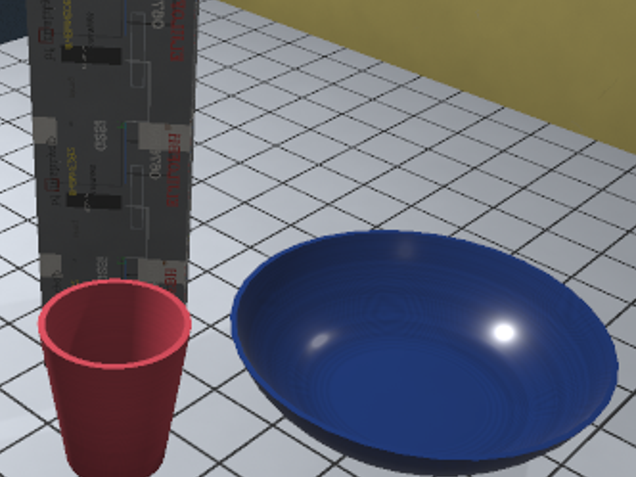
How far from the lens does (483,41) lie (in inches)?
34.86

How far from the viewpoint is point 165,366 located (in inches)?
18.40

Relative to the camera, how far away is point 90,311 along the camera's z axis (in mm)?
507

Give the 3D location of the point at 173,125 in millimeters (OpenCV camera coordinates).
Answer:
(-64, -50, 501)

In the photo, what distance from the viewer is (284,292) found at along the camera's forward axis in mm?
592

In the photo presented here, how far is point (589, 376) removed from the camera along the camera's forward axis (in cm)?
55.2

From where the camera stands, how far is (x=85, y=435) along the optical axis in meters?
0.481

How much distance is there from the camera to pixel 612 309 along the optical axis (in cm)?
66.5

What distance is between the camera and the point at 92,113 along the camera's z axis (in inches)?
19.52

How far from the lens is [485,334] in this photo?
60.8 centimetres
